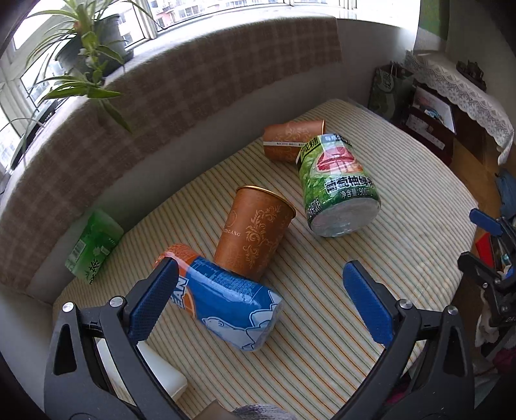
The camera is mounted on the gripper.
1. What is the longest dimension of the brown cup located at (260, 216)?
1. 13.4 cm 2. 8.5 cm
2
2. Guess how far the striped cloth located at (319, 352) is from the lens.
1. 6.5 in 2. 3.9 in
1
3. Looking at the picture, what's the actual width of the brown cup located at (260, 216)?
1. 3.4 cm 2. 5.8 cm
2
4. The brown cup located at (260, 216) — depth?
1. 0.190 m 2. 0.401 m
1
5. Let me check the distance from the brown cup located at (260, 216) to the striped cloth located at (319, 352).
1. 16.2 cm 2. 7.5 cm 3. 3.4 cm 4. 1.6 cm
1
